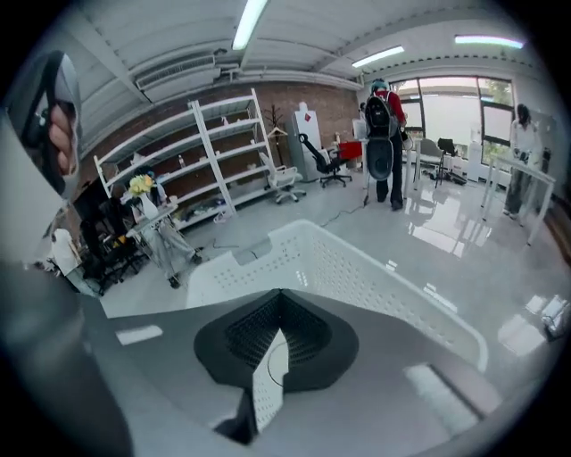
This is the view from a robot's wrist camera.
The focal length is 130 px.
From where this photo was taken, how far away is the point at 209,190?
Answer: Around 2.59 metres
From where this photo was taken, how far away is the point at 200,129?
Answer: Around 1.67 metres
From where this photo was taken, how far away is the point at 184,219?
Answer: Around 2.22 metres
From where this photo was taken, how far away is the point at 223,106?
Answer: Around 1.79 metres
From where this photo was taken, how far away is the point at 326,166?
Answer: Around 2.30 metres
